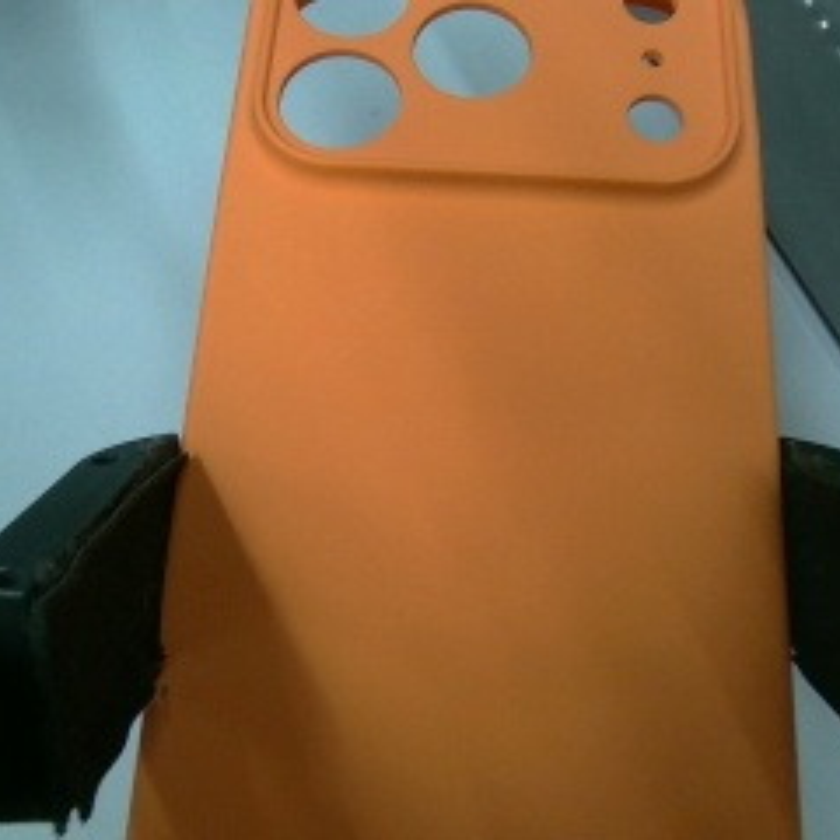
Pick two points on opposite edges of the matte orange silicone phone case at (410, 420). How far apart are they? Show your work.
Real size ≈ 6.4 cm
Edges: (187, 420), (771, 420)
Apparent size = 771 - 187 = 584 px
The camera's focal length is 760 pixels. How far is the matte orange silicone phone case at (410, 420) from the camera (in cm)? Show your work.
Depth = focal length × real size / apparent size = 760 × 6.4 / 584 = 8.3 cm
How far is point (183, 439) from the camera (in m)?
0.085
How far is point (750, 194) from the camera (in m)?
0.088
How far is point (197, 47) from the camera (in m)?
0.179
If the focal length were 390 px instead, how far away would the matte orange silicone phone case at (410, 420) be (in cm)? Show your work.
Depth = focal length × real size / apparent size = 390 × 6.4 / 584 = 4.3 cm
